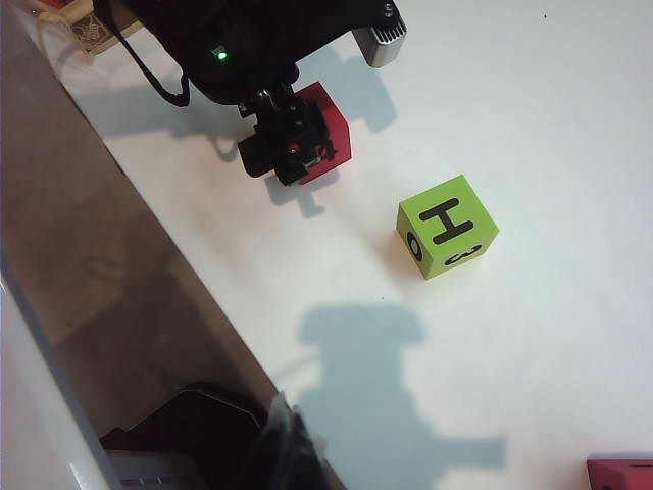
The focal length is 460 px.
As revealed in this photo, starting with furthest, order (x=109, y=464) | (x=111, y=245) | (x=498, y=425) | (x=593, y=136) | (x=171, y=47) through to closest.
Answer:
(x=111, y=245), (x=593, y=136), (x=109, y=464), (x=498, y=425), (x=171, y=47)

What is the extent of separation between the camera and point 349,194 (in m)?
0.395

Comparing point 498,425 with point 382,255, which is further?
point 382,255

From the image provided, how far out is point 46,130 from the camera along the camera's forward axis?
4.589 ft

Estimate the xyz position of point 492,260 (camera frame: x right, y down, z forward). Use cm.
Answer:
(12.5, 1.4, 36.4)

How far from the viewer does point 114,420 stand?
43.07 inches

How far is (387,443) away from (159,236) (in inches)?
41.30

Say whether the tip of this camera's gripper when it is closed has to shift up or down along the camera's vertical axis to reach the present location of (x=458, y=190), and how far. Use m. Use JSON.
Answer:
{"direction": "up", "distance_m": 0.075}

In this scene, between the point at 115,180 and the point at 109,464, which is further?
the point at 115,180

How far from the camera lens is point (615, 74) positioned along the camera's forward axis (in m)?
0.411

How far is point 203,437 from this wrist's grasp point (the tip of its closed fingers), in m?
0.934

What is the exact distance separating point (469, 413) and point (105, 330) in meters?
1.074

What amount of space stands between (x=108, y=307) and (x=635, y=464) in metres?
1.175

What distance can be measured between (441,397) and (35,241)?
1.297 metres

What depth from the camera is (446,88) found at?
423mm

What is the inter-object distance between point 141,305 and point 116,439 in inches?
13.51

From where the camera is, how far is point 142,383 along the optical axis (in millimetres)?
1115

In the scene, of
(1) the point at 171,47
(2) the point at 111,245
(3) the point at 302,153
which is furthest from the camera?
(2) the point at 111,245

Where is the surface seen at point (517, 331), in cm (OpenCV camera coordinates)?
(13.7, 6.5, 34.4)

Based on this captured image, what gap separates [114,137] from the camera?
43.9cm

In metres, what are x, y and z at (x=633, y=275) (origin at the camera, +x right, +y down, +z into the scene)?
(0.226, 0.024, 0.350)

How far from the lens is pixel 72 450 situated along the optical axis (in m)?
0.338

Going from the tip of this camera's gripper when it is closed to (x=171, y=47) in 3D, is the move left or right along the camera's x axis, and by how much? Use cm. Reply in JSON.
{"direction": "left", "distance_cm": 7.5}

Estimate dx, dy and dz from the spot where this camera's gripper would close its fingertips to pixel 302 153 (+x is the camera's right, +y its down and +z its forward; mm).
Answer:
(-10, -93, 193)

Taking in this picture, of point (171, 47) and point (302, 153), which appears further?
point (302, 153)

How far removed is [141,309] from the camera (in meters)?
1.175

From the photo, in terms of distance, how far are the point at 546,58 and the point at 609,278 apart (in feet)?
0.681
